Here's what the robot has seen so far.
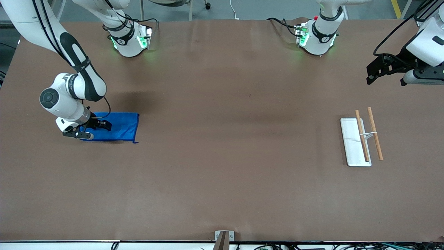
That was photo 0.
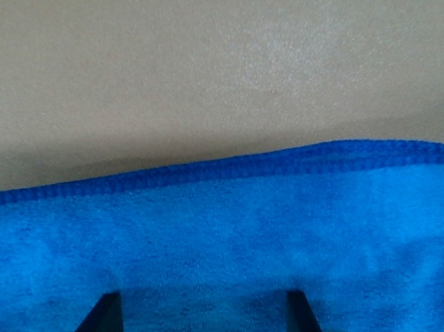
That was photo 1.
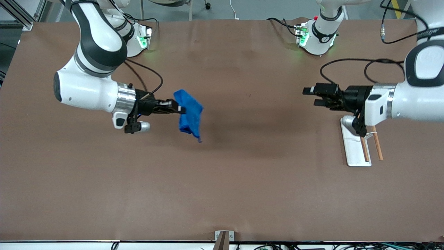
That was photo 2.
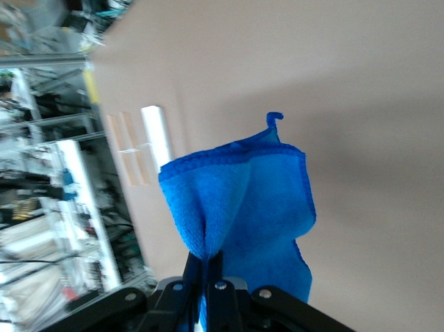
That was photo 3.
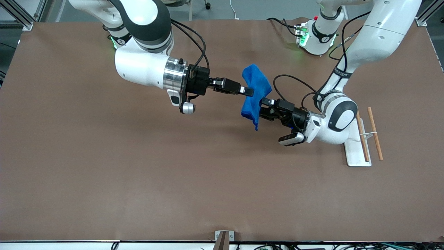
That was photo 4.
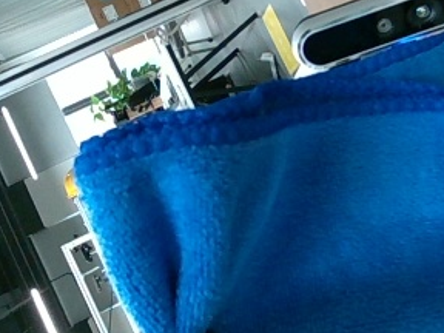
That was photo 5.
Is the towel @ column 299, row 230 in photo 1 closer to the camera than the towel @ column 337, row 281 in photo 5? Yes.
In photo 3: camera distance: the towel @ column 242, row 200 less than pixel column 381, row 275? Yes.
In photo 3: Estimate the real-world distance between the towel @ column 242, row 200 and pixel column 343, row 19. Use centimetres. Roughly 35.2 centimeters.
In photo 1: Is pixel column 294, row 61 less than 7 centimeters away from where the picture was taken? No.
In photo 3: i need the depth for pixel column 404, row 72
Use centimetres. Roughly 34.4 centimeters.
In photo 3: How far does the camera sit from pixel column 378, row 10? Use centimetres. Roughly 34.7 centimeters.
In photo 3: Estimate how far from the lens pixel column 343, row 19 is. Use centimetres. Roughly 38.1 centimeters.
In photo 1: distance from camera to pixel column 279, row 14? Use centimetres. Roughly 13.7 centimeters.
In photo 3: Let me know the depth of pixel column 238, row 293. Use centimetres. Roughly 11.7 centimeters.
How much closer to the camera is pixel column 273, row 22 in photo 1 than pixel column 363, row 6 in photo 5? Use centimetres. 12.6 centimeters.
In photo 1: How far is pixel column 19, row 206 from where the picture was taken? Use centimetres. Roughly 14.6 centimeters.
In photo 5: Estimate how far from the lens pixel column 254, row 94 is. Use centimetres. Roughly 16.6 centimeters.
